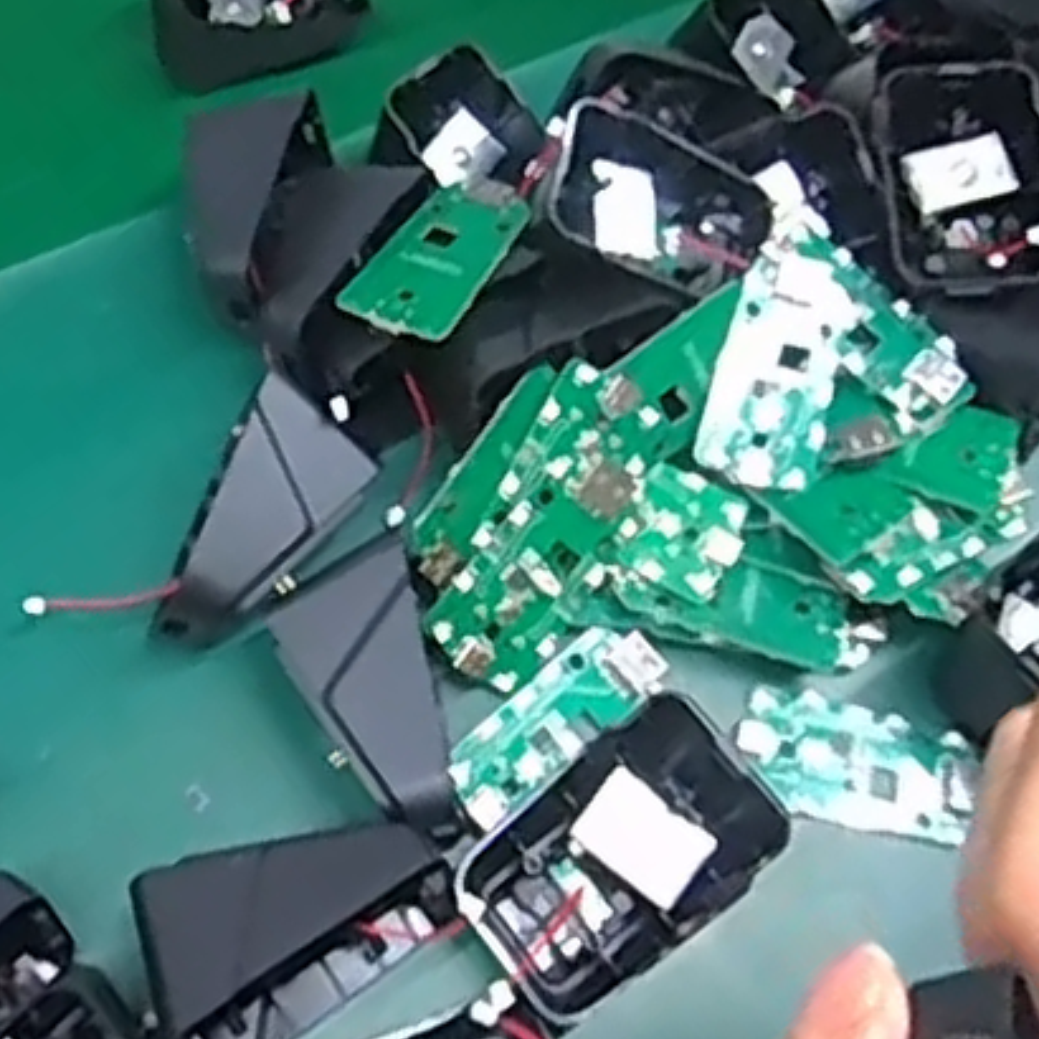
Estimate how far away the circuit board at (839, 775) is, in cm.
37.2
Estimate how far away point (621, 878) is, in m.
0.327
